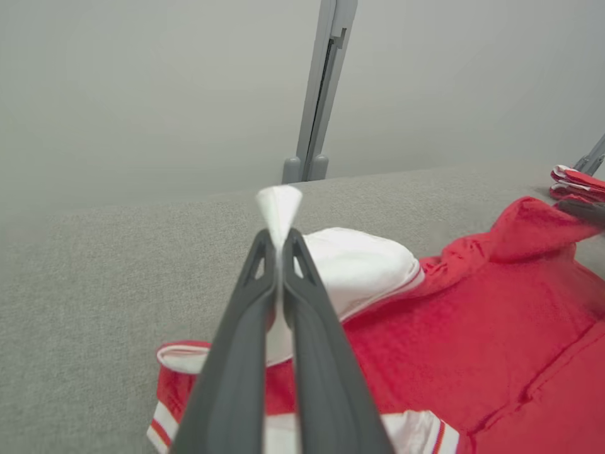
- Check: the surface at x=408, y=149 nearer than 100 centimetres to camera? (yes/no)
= yes
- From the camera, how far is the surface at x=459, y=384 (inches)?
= 8.5
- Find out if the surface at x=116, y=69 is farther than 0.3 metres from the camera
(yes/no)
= yes
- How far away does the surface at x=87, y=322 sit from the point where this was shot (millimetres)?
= 221
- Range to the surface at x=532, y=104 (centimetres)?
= 86.3
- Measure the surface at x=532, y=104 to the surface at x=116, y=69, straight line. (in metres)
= 1.023
